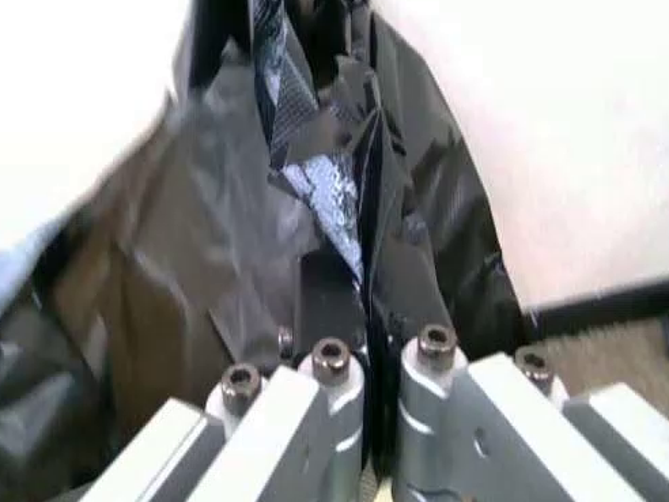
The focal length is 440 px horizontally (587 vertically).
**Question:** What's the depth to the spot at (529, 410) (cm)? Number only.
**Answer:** 7.2

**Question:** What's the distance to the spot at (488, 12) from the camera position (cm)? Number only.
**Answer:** 39.8

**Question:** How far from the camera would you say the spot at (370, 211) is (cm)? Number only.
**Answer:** 11.3

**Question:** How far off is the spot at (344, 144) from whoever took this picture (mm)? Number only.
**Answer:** 113

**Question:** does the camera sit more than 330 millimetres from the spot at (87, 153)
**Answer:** Yes.

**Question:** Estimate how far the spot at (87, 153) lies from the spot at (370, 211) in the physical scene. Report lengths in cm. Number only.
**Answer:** 53.9

